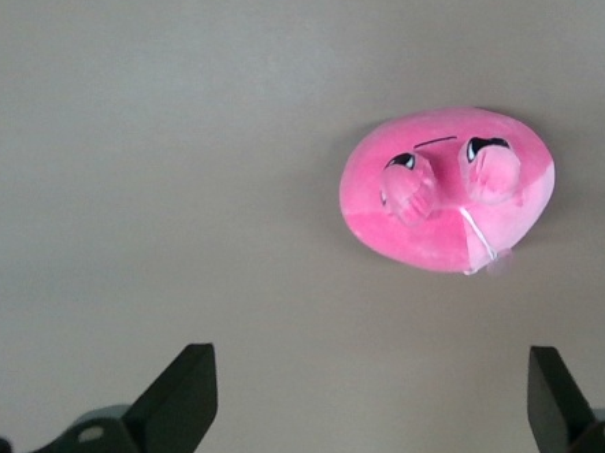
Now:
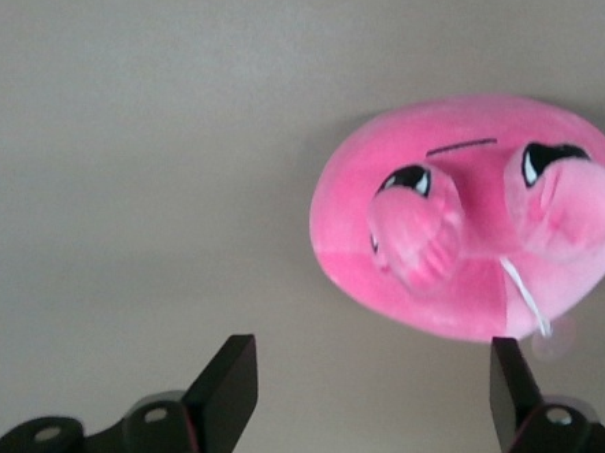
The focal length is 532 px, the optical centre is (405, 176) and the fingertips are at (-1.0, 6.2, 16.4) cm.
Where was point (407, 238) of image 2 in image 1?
[401, 192]
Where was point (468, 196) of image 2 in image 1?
[439, 171]
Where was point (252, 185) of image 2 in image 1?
[295, 174]
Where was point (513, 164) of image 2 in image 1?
[463, 150]
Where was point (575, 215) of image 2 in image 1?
[493, 176]
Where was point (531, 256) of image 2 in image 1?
[477, 206]
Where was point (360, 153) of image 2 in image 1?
[372, 148]
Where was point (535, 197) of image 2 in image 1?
[473, 168]
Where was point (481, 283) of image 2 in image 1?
[450, 226]
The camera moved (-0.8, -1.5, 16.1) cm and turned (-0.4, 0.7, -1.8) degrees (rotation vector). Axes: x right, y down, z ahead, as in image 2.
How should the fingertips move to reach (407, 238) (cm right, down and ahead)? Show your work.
Match in image 1: (401, 192)
Lens distortion: small
With the camera's turn undone = (401, 192) rotated by (0.4, -0.7, 1.8) degrees = (394, 188)
Disparity in y = 188 − 238 = -50 px
Pixels from centre = 188 − 176 = 12 px
Depth = (focal length × move down − pixels from centre × move ahead) / disparity = (532 × (-1.5) − 12 × 16.1) / (-50) = (-798 − 193.2) / (-50) = -991.2 / (-50) = 19.8 cm
Right of the camera = (x − centre x) × depth / focal length = (407 − 405) × 19.8 / 532 = 0.1 cm
Down from the camera = (y − centre y) × depth / focal length = (238 − 176) × 19.8 / 532 = 2.3 cm
Offset = (right, down, depth) − fingertips = (0.1, 2.3, 19.8) − (-1.0, 6.2, 16.4) = (1.1, -3.9, 3.4) cm
Between the fingers? no
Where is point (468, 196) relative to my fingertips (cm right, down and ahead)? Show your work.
Match in image 1: (439, 171)
Lens distortion: small
With the camera's turn undone = (439, 171) rotated by (0.4, -0.7, 1.8) degrees = (433, 168)
Disparity in x = 433 − 468 = -35 px
Pixels from centre = 433 − 405 = 28 px
Depth = (focal length × move right − pixels from centre × move ahead) / disparity = (532 × (-0.8) − 28 × 16.1) / (-35) = (-425.6 − 450.8) / (-35) = -876.4 / (-35) = 25.0 cm
Right of the camera = (x − centre x) × depth / focal length = (468 − 405) × 25.0 / 532 = 3.0 cm
Down from the camera = (y − centre y) × depth / focal length = (196 − 176) × 25.0 / 532 = 0.9 cm
Offset = (right, down, depth) − fingertips = (3.0, 0.9, 25.0) − (-1.0, 6.2, 16.4) = (4.0, -5.3, 8.6) cm
Between the fingers? no
